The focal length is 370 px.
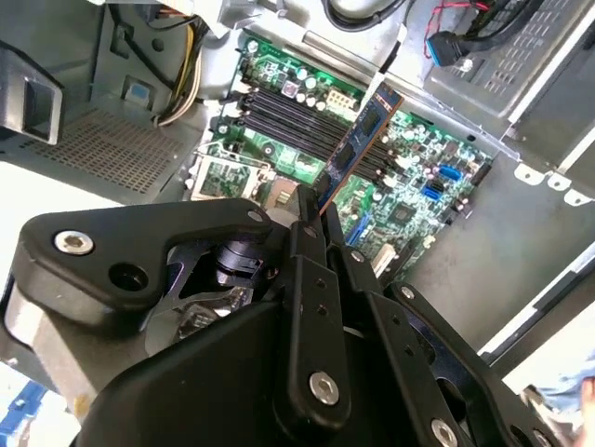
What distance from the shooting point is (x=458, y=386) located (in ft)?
0.313

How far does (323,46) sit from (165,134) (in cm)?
15.0

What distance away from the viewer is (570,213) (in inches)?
9.89

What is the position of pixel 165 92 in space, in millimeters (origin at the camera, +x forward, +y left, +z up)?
(315, 113, 112)

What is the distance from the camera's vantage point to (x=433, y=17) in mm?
290

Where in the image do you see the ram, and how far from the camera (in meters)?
(363, 140), 0.143 meters

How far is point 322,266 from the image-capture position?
0.101 m

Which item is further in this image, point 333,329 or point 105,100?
point 105,100

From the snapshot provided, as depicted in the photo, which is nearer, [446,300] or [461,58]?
[461,58]

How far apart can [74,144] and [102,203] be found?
5.9 cm

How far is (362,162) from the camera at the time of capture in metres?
0.333

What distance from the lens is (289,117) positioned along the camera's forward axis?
31.2 centimetres

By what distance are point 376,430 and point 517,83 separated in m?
0.202

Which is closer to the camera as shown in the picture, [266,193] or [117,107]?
[117,107]

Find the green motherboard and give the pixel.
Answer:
[418,177]

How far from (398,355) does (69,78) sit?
303 millimetres

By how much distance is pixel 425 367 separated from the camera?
3.12 inches

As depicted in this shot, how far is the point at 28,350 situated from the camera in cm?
7.5

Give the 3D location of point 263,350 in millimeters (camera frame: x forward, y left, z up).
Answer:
(74, 7, -26)
